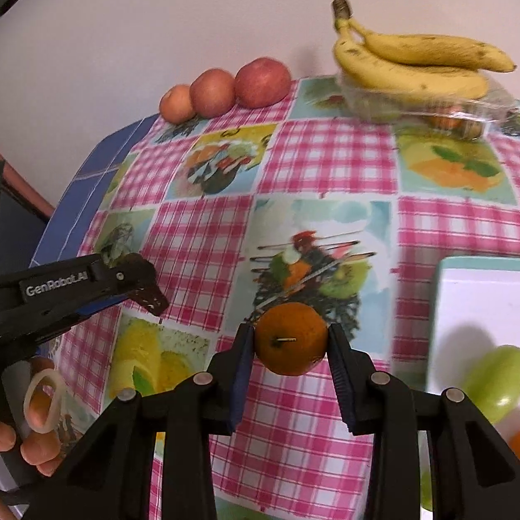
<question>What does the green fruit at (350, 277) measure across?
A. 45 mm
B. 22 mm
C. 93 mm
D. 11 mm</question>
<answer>B</answer>
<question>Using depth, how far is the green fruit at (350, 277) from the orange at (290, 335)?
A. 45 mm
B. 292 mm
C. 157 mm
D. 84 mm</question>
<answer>D</answer>
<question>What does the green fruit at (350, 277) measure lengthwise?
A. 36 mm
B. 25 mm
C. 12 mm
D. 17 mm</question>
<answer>A</answer>
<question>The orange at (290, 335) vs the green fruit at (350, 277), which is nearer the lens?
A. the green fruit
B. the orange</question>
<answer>B</answer>
